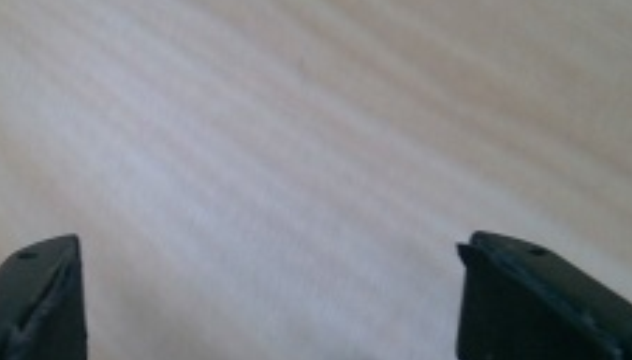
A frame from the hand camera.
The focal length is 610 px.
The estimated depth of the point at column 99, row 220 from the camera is 13 cm.
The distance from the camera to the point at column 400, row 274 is 14 cm.
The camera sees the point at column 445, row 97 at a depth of 17 cm.
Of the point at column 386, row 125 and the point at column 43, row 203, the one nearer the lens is the point at column 43, row 203.
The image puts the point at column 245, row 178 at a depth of 14 cm.
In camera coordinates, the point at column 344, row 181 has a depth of 15 cm.
